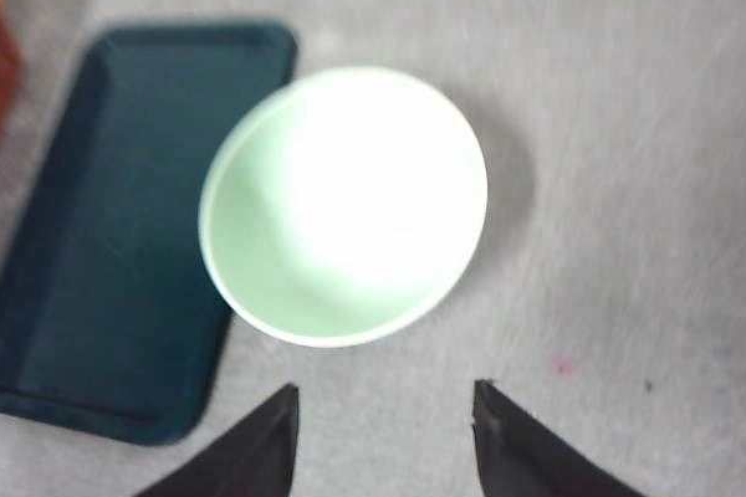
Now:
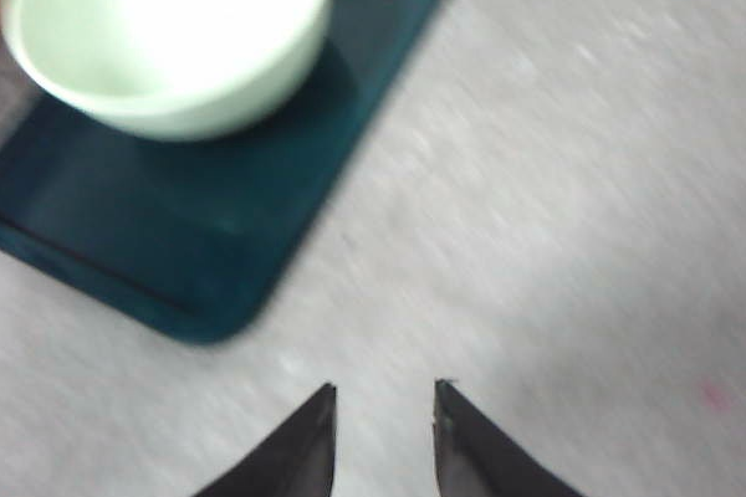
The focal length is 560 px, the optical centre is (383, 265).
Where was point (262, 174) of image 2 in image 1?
[185, 294]
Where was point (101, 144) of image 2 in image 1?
[59, 306]
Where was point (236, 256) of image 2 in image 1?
[179, 366]
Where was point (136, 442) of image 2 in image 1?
out of view
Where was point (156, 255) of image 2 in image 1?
[119, 383]
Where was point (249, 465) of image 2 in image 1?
on the gripper
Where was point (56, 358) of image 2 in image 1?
[66, 485]
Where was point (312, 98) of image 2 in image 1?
hidden
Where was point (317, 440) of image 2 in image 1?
on the gripper
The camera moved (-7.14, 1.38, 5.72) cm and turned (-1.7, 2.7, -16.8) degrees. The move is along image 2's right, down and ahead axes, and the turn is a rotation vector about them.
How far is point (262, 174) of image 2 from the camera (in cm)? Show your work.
In image 1: (185, 294)
Lens distortion: small
Corrected for the turn = (185, 294) rotated by (1.7, -2.7, 16.8) degrees = (158, 215)
Shift in x = 158 - 262 = -104 px
Pixels from centre = 158 - 383 = -225 px
Depth = (focal length · move right - pixels from centre · move ahead) / shift = (560 · (-7.14) - (-225) · 5.72) / (-104) = (-3998.4 - (-1287)) / (-104) = -2711.4 / (-104) = 26.1 cm
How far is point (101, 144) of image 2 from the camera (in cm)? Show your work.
In image 1: (59, 306)
Lens distortion: small
Corrected for the turn = (59, 306) rotated by (1.7, -2.7, 16.8) degrees = (27, 188)
Shift in x = 27 - 101 = -74 px
Pixels from centre = 27 - 383 = -356 px
Depth = (focal length · move right - pixels from centre · move ahead) / shift = (560 · (-7.14) - (-356) · 5.72) / (-74) = (-3998.4 - (-2036.32)) / (-74) = -1962.08 / (-74) = 26.5 cm
